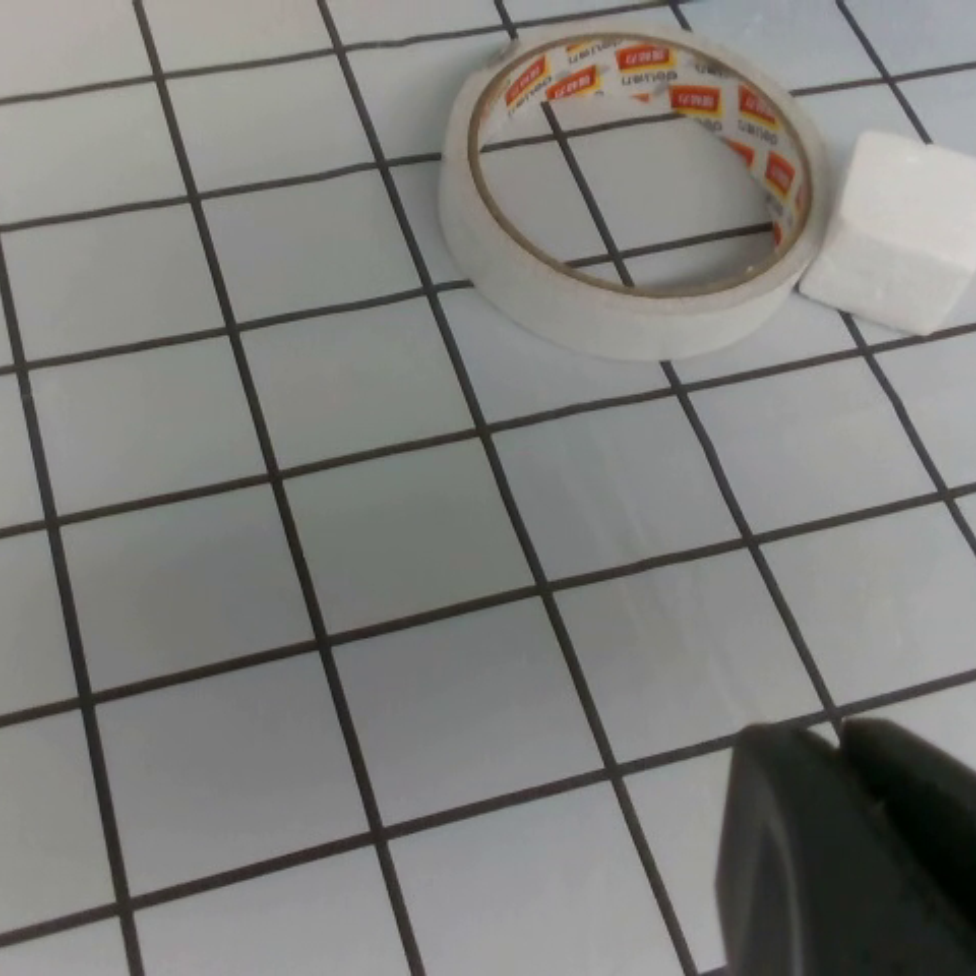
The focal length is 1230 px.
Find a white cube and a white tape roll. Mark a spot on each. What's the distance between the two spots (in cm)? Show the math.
White cube: pixel (899, 198), depth ≈ 32.6 cm
White tape roll: pixel (627, 194), depth ≈ 35.5 cm
Difference across the image ≈ 6.5 cm
Depth difference = 35.5 − 32.6 = 2.9 cm
Distance = √(difference across the image² + depth difference²) = √(6.5² + 2.9²) = 7.1 cm
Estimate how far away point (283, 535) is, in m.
0.289
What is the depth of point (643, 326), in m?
0.314
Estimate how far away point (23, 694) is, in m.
0.264
